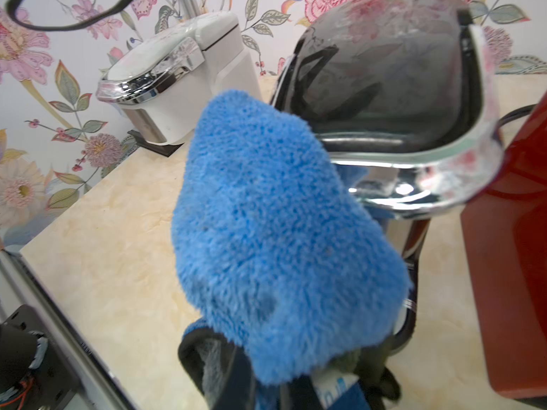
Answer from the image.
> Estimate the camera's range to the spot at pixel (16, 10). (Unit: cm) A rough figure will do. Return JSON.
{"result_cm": 42}
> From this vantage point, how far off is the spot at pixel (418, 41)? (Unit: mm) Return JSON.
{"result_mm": 114}
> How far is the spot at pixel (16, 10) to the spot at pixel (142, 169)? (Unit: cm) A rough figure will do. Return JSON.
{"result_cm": 35}
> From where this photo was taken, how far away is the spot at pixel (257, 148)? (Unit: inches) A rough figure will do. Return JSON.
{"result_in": 3}
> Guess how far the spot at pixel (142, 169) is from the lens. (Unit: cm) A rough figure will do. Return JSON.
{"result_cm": 56}
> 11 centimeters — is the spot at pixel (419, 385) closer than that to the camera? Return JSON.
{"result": false}
